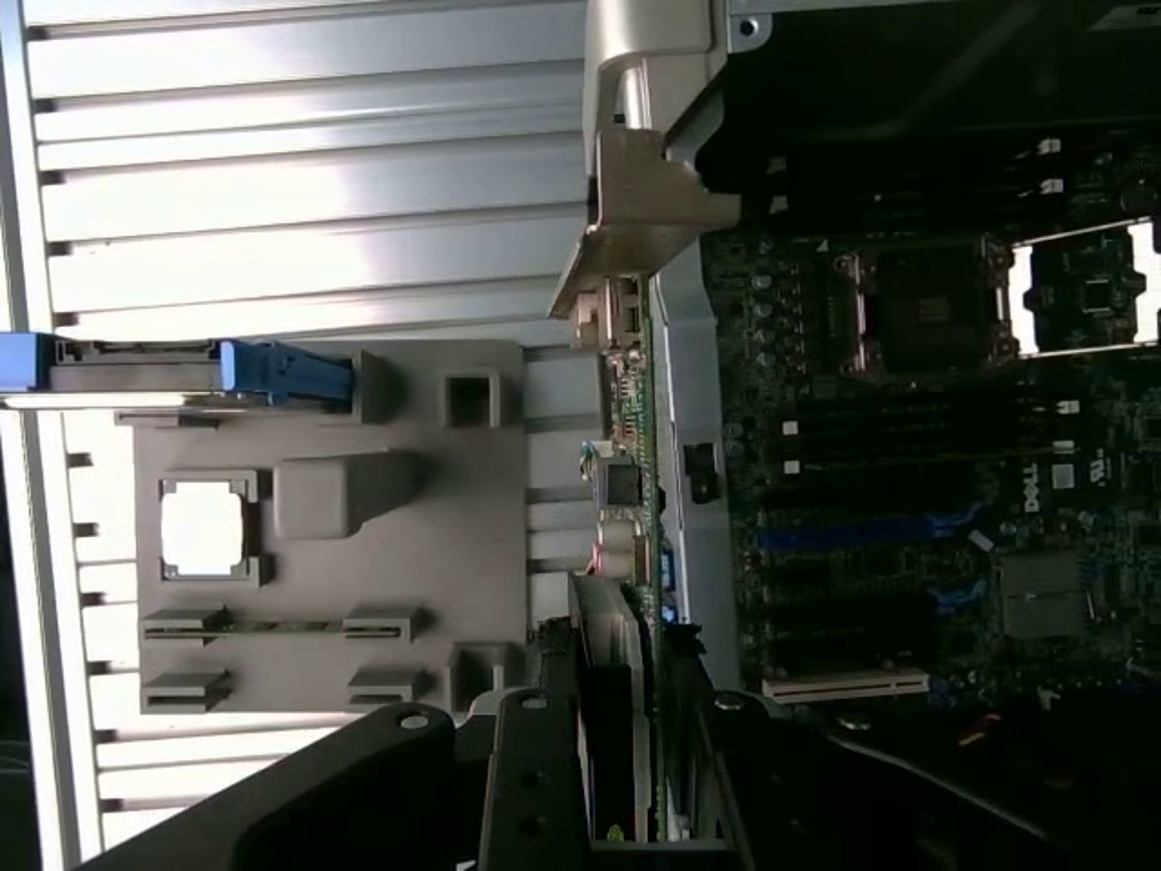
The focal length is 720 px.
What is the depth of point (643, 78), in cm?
23.6
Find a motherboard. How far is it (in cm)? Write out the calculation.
Pixel: (946, 485)
Edges: (931, 234), (933, 704)
Span in the image = √((933 − 931)² + (704 − 234)²) = 470 px
Physical span ≈ 25.3 cm
Distance from the camera = focal length × physical span / span in the image = 720 × 25.3 / 470 = 38.8 cm
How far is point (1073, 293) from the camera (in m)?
0.38
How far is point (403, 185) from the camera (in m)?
0.40
